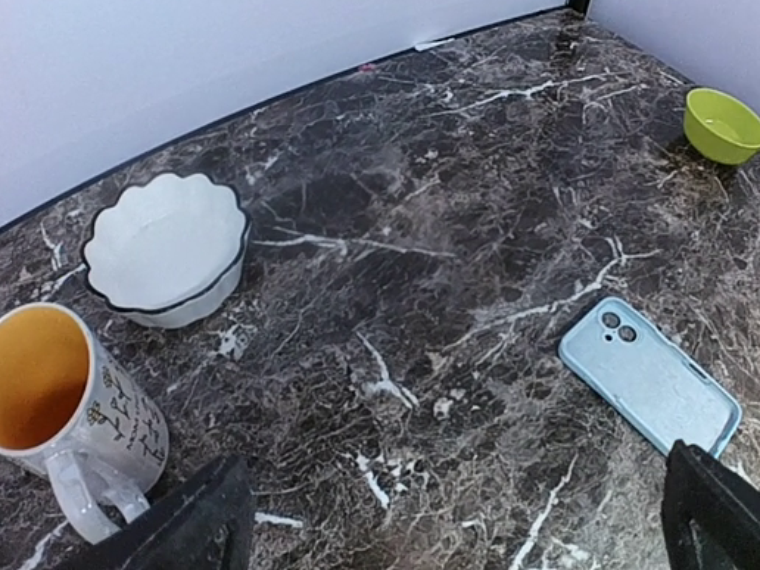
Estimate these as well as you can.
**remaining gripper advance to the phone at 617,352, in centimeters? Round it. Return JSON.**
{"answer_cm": 23}

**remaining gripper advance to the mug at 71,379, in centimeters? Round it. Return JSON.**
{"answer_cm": 11}

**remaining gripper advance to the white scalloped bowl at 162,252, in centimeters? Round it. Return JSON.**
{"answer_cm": 26}

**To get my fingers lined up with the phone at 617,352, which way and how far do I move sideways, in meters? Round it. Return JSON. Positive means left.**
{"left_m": -0.13}

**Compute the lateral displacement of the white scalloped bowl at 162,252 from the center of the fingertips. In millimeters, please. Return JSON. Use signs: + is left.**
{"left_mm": 238}

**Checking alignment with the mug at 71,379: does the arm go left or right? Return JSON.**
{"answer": "left"}

